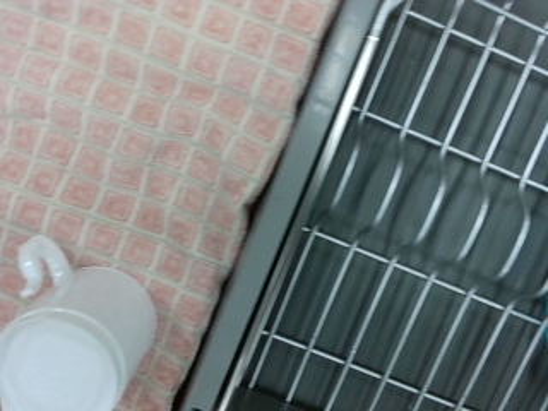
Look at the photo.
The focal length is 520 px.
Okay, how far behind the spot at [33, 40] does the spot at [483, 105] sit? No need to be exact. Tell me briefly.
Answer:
74 millimetres farther.
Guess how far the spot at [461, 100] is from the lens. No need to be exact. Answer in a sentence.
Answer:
The depth is 382 millimetres.
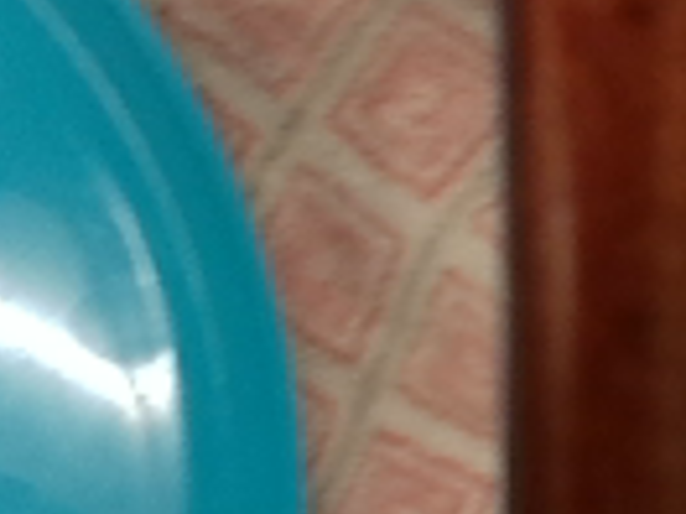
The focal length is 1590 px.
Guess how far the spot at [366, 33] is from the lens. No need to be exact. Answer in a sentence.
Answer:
The depth is 177 millimetres.
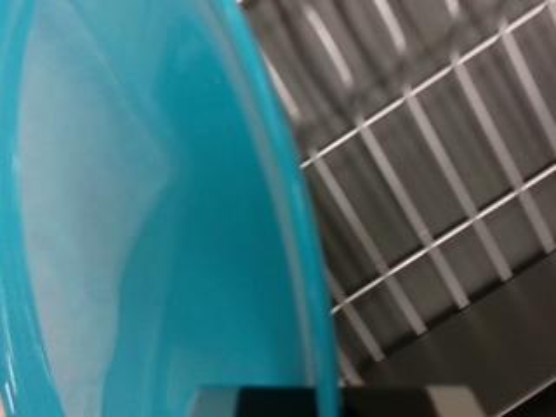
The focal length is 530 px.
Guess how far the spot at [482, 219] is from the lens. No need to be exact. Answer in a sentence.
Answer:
The depth is 323 millimetres.
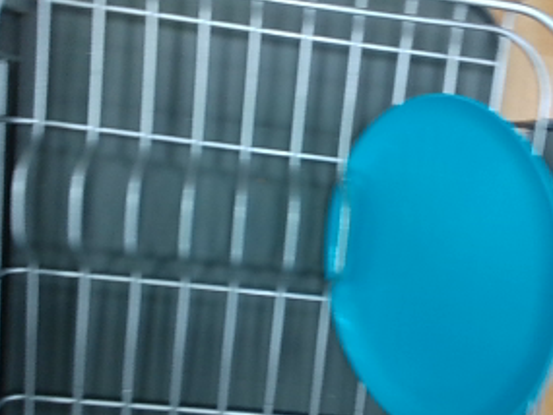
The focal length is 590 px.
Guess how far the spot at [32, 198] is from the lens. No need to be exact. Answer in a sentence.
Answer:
The depth is 384 millimetres.
